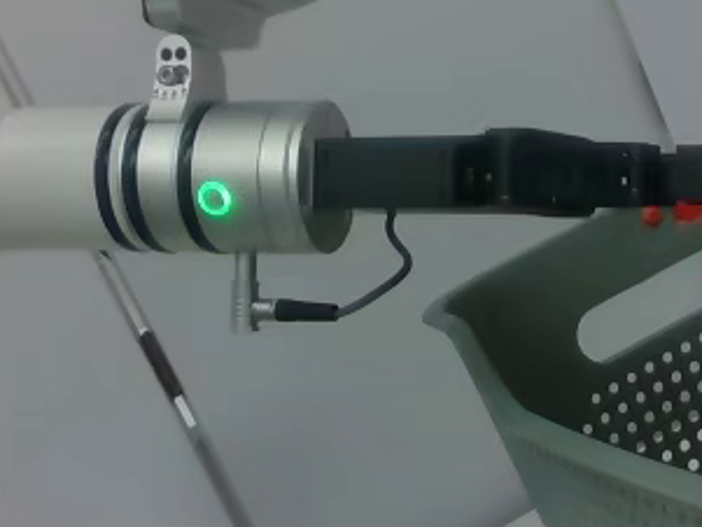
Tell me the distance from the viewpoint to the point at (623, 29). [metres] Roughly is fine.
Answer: 0.92 m
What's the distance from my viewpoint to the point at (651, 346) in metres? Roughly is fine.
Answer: 0.65 m
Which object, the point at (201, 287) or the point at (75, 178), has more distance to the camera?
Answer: the point at (201, 287)
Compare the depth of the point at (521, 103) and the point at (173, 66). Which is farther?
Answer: the point at (521, 103)
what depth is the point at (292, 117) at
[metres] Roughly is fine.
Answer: 0.52 m
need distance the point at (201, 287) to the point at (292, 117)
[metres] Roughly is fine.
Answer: 0.36 m
